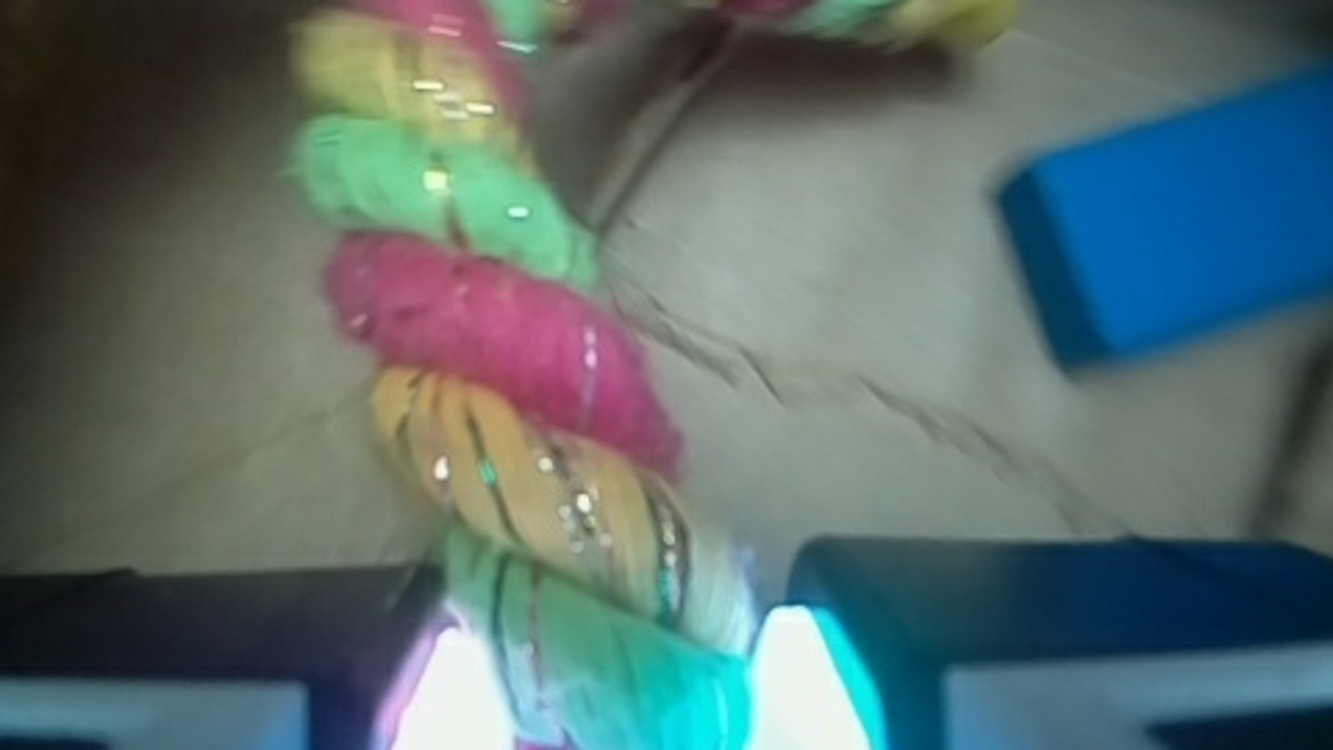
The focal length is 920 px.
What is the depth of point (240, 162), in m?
0.132
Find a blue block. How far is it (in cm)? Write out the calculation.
Position in the image: (1301, 190)
Opposite edges: (1209, 105), (1273, 307)
Size in the image = sqrt((1273 - 1209)^2 + (307 - 105)^2) = 212 px
Real size: about 2.8 cm
Depth = focal length * real size / size in the image = 920 * 2.8 / 212 = 12.2 cm
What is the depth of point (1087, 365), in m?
0.121
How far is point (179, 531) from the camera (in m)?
0.128
